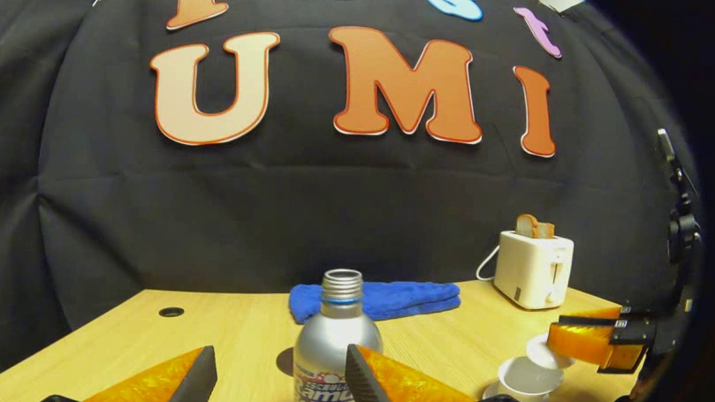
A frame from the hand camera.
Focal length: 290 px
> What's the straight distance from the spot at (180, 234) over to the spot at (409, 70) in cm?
About 67.3 cm.
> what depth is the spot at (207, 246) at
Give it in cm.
Somewhere near 51.8 cm.
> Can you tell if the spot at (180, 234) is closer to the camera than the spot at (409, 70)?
Yes.
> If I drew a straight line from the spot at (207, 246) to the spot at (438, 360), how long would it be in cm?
It comes to 50.0 cm.
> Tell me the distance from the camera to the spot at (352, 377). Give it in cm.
I'd say 12.2 cm.
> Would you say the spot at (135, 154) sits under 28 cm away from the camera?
No.
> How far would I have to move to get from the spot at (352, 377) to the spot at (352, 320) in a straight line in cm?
Roughly 4.5 cm in a straight line.
